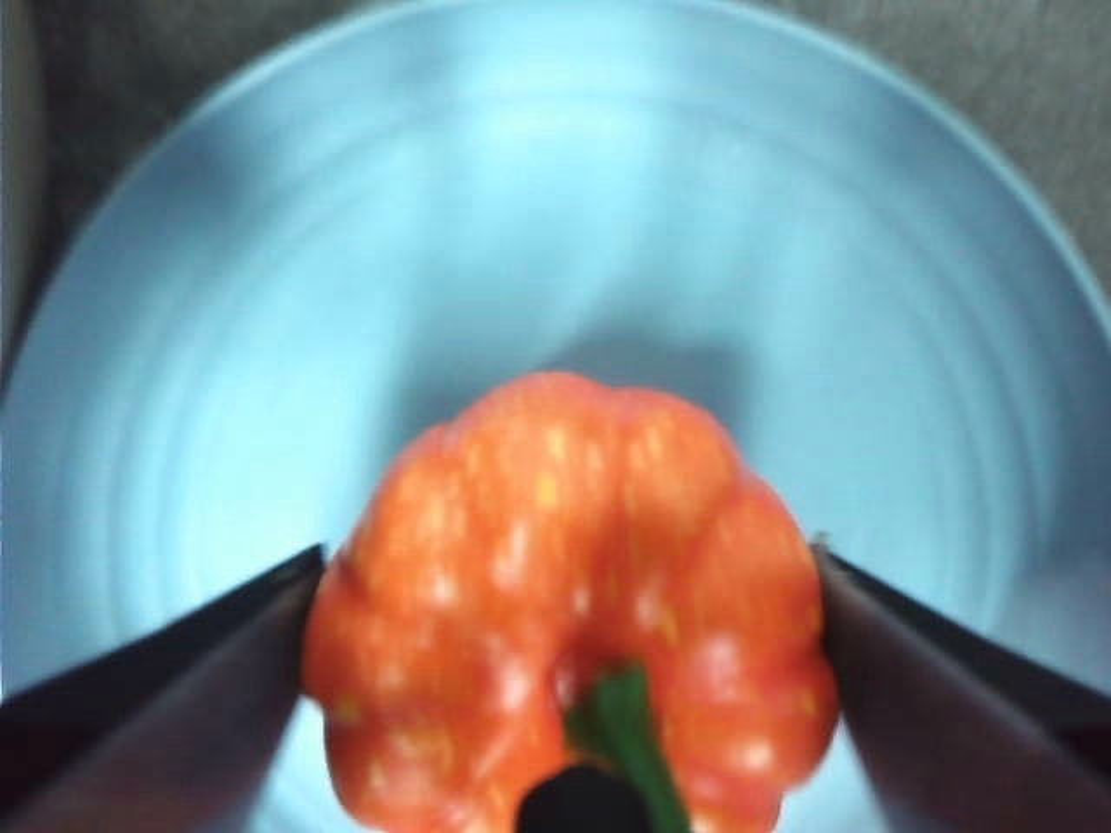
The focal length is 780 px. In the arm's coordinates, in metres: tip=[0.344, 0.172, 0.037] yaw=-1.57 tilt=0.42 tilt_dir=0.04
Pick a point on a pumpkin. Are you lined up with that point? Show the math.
Pumpkin: at (573, 599)
Where the gripper would land: (568, 565)
Error right in the image ≈ 0.001 m
Error up in the image ≈ 0.000 m
Image right, in the arm's axes = (cos(yaw), sin(yaw)) = (cos(-1.57), sin(-1.57)) = (0.001, -1.000)
Image up, in the arm's axes = (-sin(yaw), cos(yaw)) = (1.000, 0.001)
Move = error right × image right + error up × image up = 0.001 × (0.001, -1.000) + 0.000 × (1.000, 0.001) = (0.000, -0.001) m
New position = tip + move = (0.344, 0.172) + (0.000, -0.001) = (0.344, 0.171) m
Distance to move = √(0.000² + (-0.001)²) = 0.001 m
Lined up (within 0.02 m)? 0.001 < 0.02, so yes
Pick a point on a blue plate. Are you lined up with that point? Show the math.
Blue plate: at (523, 228)
Where the gripper would land: (568, 565)
Error right in the image ≈ -0.011 m
Error up in the image ≈ 0.064 m
Image right, in the arm's axes = (cos(yaw), sin(yaw)) = (cos(-1.57), sin(-1.57)) = (0.001, -1.000)
Image up, in the arm's axes = (-sin(yaw), cos(yaw)) = (1.000, 0.001)
Move = error right × image right + error up × image up = -0.011 × (0.001, -1.000) + 0.064 × (1.000, 0.001) = (0.064, 0.011) m
New position = tip + move = (0.344, 0.172) + (0.064, 0.011) = (0.408, 0.183) m
Distance to move = √(0.064² + 0.011²) = 0.065 m
Lined up (within 0.02 m)? 0.065 ≥ 0.02, so no
